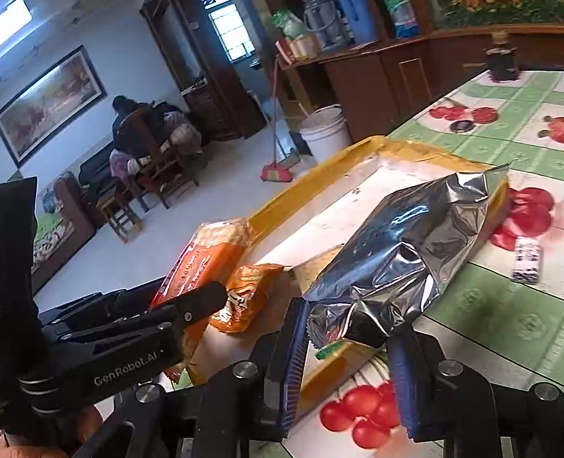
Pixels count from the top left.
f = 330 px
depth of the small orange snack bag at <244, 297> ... 11.6 in
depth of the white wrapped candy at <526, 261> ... 7.1 in
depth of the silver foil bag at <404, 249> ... 4.0 in
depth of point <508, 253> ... 8.2 in
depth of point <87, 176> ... 160.2 in
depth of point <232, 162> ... 132.2 in
